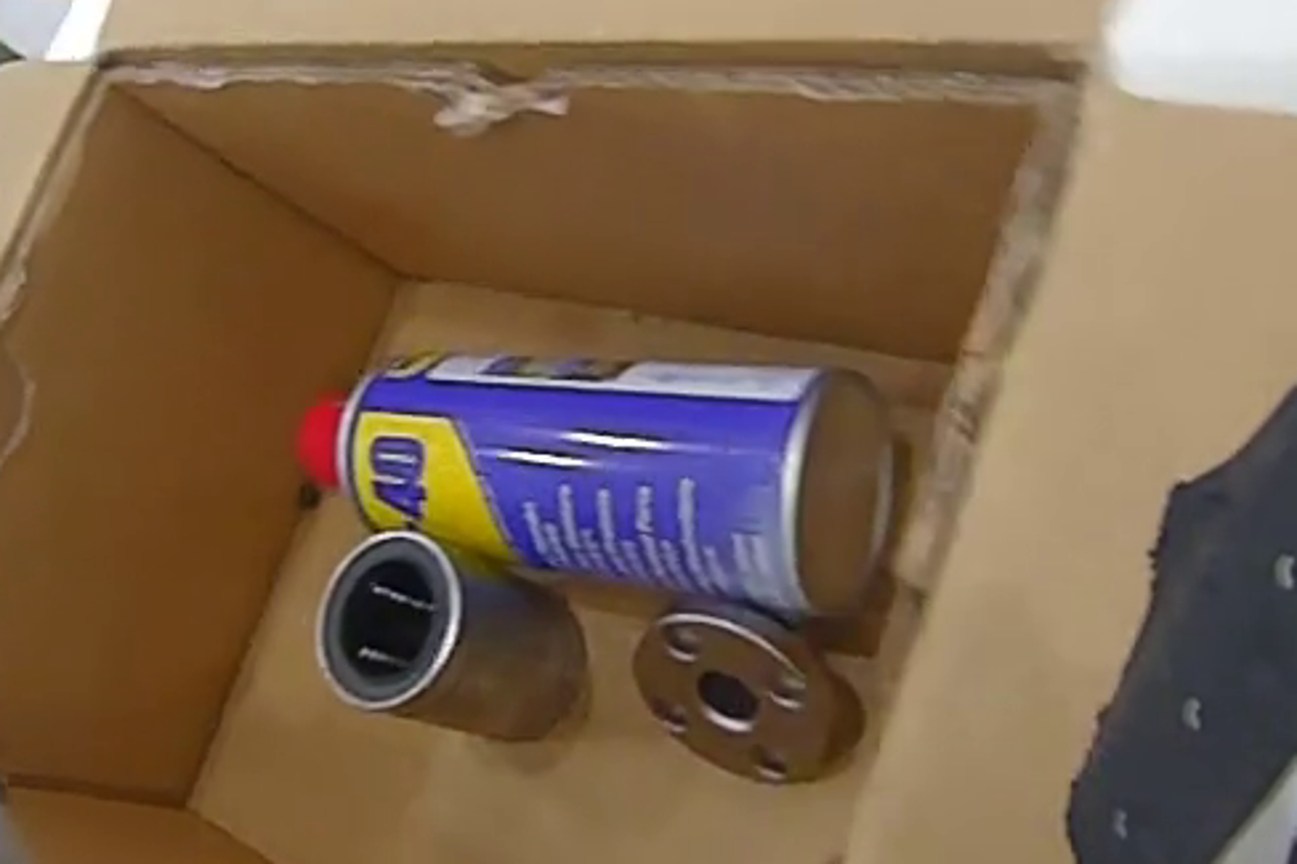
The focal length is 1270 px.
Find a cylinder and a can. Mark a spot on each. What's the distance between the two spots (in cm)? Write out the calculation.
Cylinder: at (450, 639), depth ≈ 34.6 cm
Can: at (604, 479), depth ≈ 34.3 cm
Difference across the image ≈ 6.0 cm
Depth difference = 34.6 − 34.3 = 0.3 cm
Total distance = √(difference across the image² + depth difference²) = √(6.0² + 0.3²) = 6.0 cm
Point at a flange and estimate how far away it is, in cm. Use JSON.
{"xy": [745, 700], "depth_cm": 34.6}
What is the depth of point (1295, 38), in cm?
35.1
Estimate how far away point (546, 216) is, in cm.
37.6
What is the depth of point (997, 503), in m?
0.190
